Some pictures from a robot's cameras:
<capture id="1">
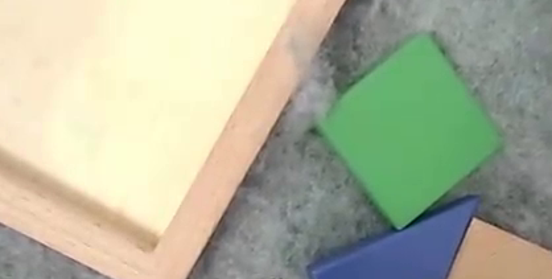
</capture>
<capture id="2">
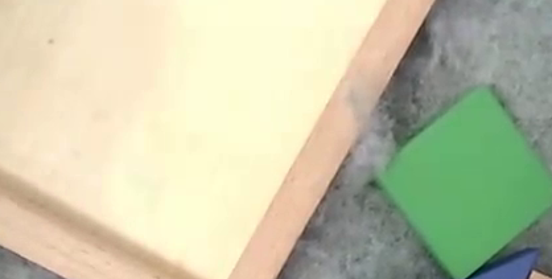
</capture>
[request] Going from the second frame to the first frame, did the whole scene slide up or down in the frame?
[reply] up
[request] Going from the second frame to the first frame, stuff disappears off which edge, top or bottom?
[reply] top
